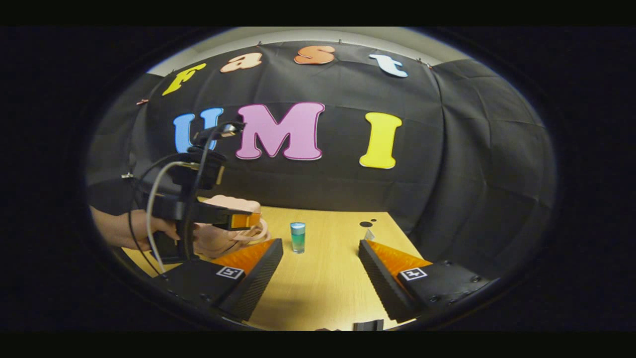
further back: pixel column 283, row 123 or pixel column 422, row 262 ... pixel column 283, row 123
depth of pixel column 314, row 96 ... 464 mm
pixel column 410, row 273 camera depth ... 63 mm
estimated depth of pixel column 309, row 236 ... 504 mm
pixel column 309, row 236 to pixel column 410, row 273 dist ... 467 mm
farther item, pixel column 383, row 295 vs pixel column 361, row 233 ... pixel column 361, row 233
